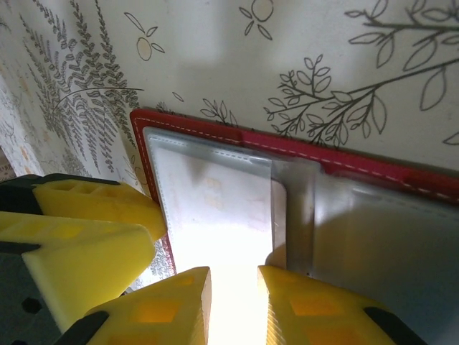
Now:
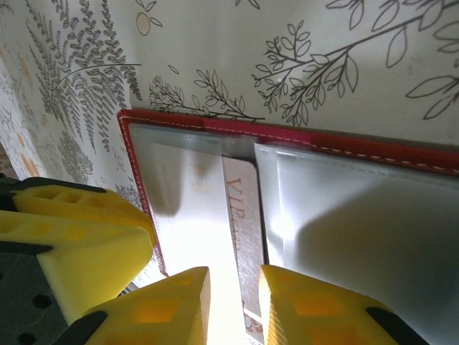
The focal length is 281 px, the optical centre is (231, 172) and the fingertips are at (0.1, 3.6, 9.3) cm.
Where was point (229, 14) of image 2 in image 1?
[238, 43]
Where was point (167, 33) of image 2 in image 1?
[170, 59]
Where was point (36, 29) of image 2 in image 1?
[34, 49]
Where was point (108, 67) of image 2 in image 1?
[109, 90]
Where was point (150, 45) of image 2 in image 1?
[152, 71]
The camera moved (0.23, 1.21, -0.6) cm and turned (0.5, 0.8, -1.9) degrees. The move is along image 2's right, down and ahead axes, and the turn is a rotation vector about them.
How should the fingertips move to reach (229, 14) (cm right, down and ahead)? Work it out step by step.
Same point in image 1: (238, 43)
Lens distortion: small
With the camera's turn undone = (238, 43) rotated by (-0.5, -0.8, 1.9) degrees = (238, 46)
Parallax in y = 46 − 14 = 32 px
Pixels from centre = 46 − 172 = -126 px
Depth = (focal length × move down − pixels from centre × move ahead) / parallax = (281 × 1.21 − (-126) × (-0.6)) / 32 = (340.01 − 75.6) / 32 = 264.41 / 32 = 8.3 cm
Right of the camera = (x − centre x) × depth / focal length = (229 − 231) × 8.3 / 281 = -0.1 cm
Down from the camera = (y − centre y) × depth / focal length = (14 − 172) × 8.3 / 281 = -4.7 cm
Offset = (right, down, depth) − fingertips = (-0.1, -4.7, 8.3) − (0.1, 3.6, 9.3) = (-0.2, -8.3, -1.0) cm
Between the fingers? no
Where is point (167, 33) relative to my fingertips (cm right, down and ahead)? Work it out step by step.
Same point in image 1: (170, 59)
Lens distortion: small
With the camera's turn undone = (170, 59) rotated by (-0.5, -0.8, 1.9) degrees = (170, 59)
Parallax in y = 59 − 33 = 26 px
Pixels from centre = 59 − 172 = -113 px
Depth = (focal length × move down − pixels from centre × move ahead) / parallax = (281 × 1.21 − (-113) × (-0.6)) / 26 = (340.01 − 67.8) / 26 = 272.21 / 26 = 10.5 cm
Right of the camera = (x − centre x) × depth / focal length = (167 − 231) × 10.5 / 281 = -2.4 cm
Down from the camera = (y − centre y) × depth / focal length = (33 − 172) × 10.5 / 281 = -5.2 cm
Offset = (right, down, depth) − fingertips = (-2.4, -5.2, 10.5) − (0.1, 3.6, 9.3) = (-2.5, -8.8, 1.2) cm
Between the fingers? no
